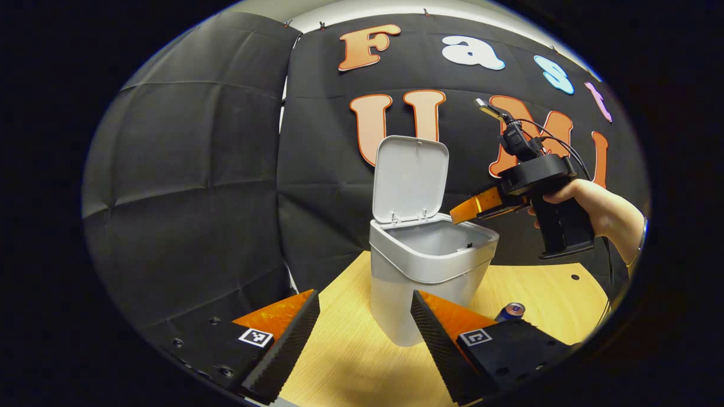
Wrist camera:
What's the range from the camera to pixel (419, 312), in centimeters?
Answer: Roughly 11.2 cm.
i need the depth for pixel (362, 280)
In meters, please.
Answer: Depth: 0.599 m.
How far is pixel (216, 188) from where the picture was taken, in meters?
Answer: Roughly 0.477 m from the viewpoint.
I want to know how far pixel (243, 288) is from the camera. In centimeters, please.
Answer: The camera is 54.1 cm from pixel (243, 288).
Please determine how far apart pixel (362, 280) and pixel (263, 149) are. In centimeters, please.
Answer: The distance is about 66.4 cm.
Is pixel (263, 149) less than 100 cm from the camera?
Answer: Yes
